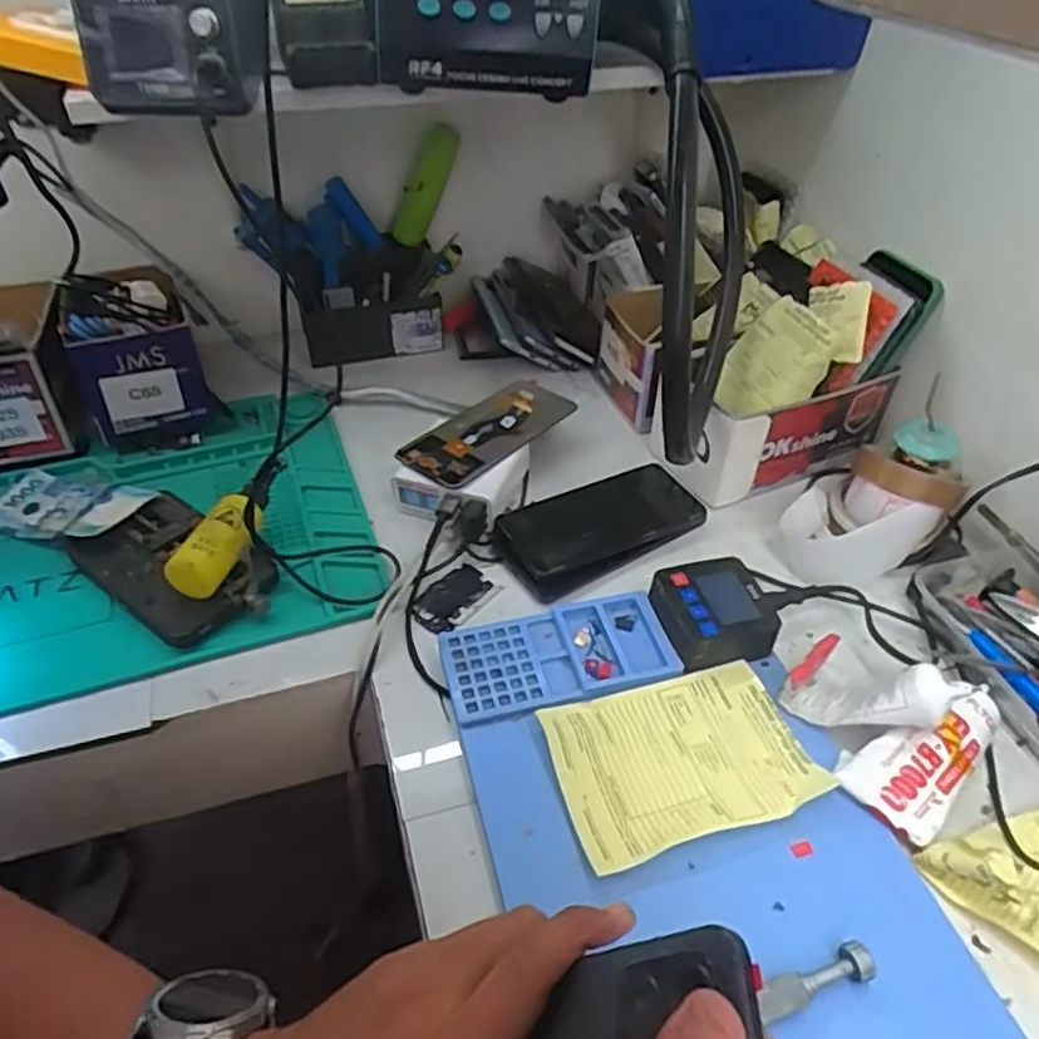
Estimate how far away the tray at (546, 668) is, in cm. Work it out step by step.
Endpoints: (446, 682), (664, 631)
Physical span ≈ 15.1 cm
Span in pixels = sqrt((664 - 446)^2 + (682 - 631)^2) = 224 px
Focal length ≈ 770 px
Distance from the camera = focal length * physical span / span in pixels = 770 * 15.1 / 224 = 51.9 cm
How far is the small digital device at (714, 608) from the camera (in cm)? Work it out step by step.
Endpoints: (659, 622), (770, 600)
Physical span ≈ 7.8 cm
Span in pixels = sqrt((770 - 659)^2 + (622 - 600)^2) = 113 px
Distance from the camera = focal length * physical span / span in pixels = 770 * 7.8 / 113 = 53.2 cm
